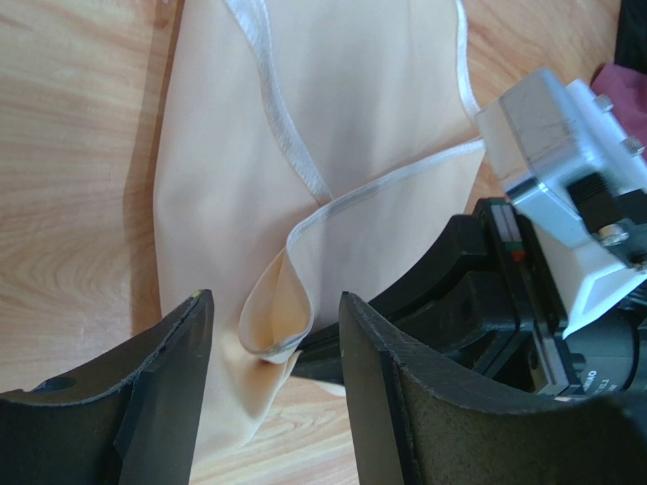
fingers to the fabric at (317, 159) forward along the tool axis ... 11 cm
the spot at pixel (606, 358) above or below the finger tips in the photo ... below
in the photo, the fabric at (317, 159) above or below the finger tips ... above
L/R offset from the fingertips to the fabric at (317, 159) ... 2 cm to the right
